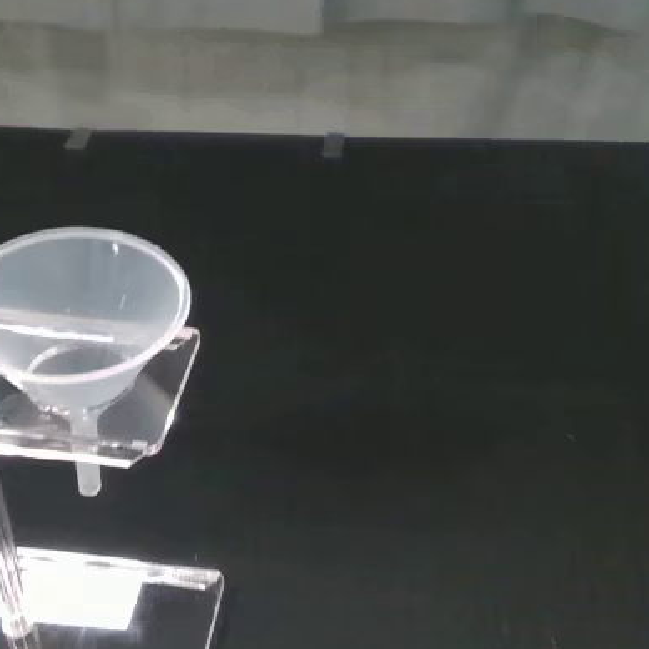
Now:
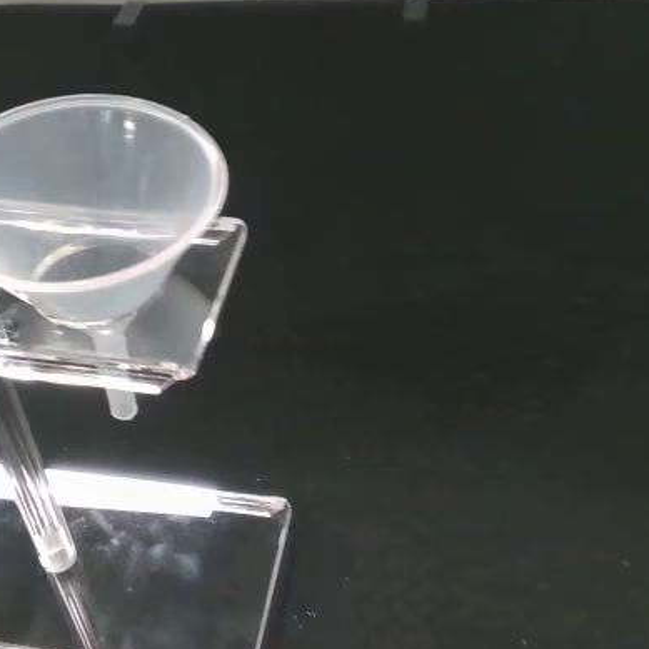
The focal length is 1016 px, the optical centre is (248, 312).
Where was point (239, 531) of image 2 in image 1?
[179, 601]
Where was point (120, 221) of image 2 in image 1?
[100, 329]
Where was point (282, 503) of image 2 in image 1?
[217, 576]
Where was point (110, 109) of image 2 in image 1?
[100, 240]
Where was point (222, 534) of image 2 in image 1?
[164, 604]
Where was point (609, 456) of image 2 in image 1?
[495, 538]
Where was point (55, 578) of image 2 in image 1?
[14, 643]
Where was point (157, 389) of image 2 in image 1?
[127, 463]
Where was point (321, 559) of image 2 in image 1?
[251, 625]
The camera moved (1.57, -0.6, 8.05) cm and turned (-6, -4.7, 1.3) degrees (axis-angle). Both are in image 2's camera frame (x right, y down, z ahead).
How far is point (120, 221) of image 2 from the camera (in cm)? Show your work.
In image 1: (100, 329)
Lens distortion: small
With the camera's turn undone = (100, 329) rotated by (6, 4.7, -1.3) degrees = (183, 225)
Parallax in x = 183 − 120 = 63 px
Pixels from centre = 183 − 248 = -65 px
Depth = (focal length × move right − pixels from centre × move ahead) ÷ parallax = (1016 × 1.57 − (-65) × 8.05) ÷ 63 = (1595.12 − (-523.25)) ÷ 63 = 2118.37 ÷ 63 = 33.6 cm
